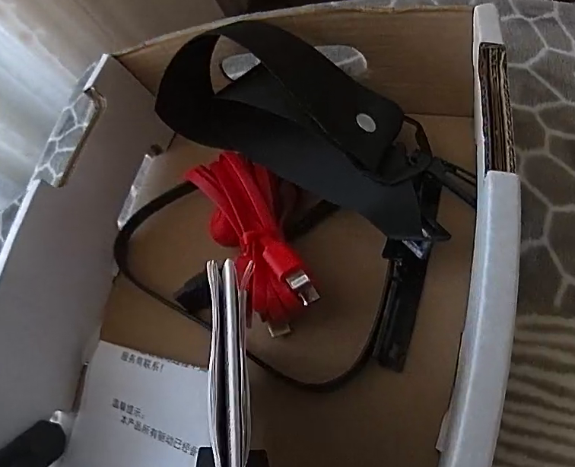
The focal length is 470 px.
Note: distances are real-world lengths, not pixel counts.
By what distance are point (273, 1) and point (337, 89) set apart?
1.725ft

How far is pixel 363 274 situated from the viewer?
17.6 centimetres

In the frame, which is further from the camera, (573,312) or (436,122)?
(436,122)

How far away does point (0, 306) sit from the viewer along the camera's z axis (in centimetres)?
16.3

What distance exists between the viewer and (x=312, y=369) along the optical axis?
16.4cm

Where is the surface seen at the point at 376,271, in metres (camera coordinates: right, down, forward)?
(0.034, 0.013, 0.175)

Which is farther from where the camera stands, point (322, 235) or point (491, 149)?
point (322, 235)

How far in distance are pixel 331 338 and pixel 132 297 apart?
9.8cm

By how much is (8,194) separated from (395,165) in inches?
17.70

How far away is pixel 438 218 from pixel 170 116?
0.112 metres

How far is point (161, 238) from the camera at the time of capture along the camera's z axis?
21.8 centimetres

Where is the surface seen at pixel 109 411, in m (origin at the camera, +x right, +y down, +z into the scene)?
(-0.074, 0.073, 0.176)

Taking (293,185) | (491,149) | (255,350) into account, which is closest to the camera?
(491,149)

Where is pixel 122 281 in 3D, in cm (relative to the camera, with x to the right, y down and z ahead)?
(-7.9, 2.2, 21.5)

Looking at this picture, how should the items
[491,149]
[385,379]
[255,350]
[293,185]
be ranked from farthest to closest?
[293,185]
[255,350]
[385,379]
[491,149]

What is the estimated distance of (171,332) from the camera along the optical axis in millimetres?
192

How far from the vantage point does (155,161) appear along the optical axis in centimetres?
24.9

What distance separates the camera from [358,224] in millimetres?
187

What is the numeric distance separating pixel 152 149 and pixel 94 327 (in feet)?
0.334

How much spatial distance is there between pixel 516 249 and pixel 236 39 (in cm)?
11.6

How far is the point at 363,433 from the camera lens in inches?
5.80

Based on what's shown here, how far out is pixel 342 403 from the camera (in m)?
0.155

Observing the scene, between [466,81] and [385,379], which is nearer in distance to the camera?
[385,379]
